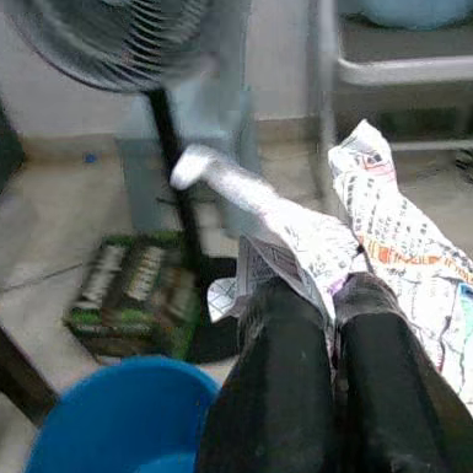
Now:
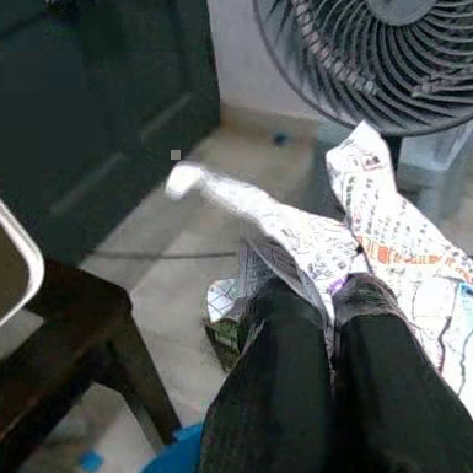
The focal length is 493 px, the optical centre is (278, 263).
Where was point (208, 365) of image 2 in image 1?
[79, 364]
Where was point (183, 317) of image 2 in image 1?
[42, 333]
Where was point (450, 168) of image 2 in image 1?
[236, 136]
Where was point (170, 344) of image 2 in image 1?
[38, 360]
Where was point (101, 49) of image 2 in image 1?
out of view
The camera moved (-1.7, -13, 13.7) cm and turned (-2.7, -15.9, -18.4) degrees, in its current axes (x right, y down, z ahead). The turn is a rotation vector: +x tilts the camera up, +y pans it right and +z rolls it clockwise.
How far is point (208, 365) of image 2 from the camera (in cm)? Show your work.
In image 1: (79, 364)
Lens distortion: small
Corrected for the turn = (79, 364) rotated by (2.7, 15.9, 18.4) degrees = (208, 292)
Shift in y = 292 - 365 = -73 px
Pixels from centre = 292 - 263 = 29 px
Depth = (focal length × move down - pixels from centre × move ahead) / shift = (493 × (-13) - 29 × 13.7) / (-73) = (-6409 - 397.3) / (-73) = -6806.3 / (-73) = 93.2 cm
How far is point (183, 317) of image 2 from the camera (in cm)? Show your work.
In image 1: (42, 333)
Lens distortion: small
Corrected for the turn = (42, 333) rotated by (2.7, 15.9, 18.4) degrees = (187, 254)
Shift in y = 254 - 317 = -63 px
Pixels from centre = 254 - 263 = -9 px
Depth = (focal length × move down - pixels from centre × move ahead) / shift = (493 × (-13) - (-9) × 13.7) / (-63) = (-6409 - (-123.3)) / (-63) = -6285.7 / (-63) = 99.8 cm
